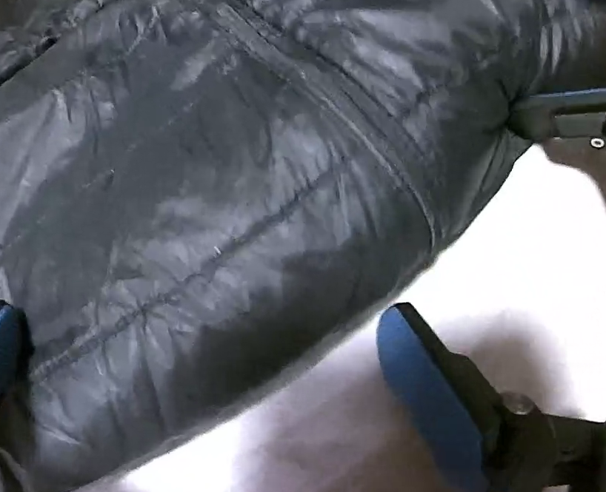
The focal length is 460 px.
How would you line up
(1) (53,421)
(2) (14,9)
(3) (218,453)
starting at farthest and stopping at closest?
(2) (14,9) → (3) (218,453) → (1) (53,421)

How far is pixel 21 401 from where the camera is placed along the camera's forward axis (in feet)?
0.30

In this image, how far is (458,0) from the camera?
0.12m

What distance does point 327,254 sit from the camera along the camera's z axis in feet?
0.36

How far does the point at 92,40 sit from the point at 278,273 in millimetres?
103

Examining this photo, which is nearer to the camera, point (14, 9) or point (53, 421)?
point (53, 421)

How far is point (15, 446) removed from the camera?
0.287 ft

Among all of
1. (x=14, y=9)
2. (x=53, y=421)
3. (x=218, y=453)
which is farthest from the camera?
(x=14, y=9)

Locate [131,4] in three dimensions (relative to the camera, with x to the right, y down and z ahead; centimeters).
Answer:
(-5.7, -8.4, 13.3)

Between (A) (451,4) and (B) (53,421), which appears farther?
(A) (451,4)

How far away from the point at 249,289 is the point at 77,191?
55 millimetres

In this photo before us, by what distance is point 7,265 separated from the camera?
4.16 inches

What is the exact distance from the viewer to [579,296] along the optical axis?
12.5cm

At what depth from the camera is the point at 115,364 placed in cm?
9.7

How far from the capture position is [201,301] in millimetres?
102

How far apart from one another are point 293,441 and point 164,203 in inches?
2.81

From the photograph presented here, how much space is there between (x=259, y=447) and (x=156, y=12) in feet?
0.46

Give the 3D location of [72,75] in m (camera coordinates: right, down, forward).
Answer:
(-0.073, -0.055, 0.125)

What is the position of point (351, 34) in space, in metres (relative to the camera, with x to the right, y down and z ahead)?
(0.016, -0.059, 0.120)

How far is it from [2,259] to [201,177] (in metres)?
0.06

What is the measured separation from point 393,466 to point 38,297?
0.333ft

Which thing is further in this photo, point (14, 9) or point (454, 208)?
point (14, 9)

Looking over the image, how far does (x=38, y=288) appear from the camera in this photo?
10.2 cm
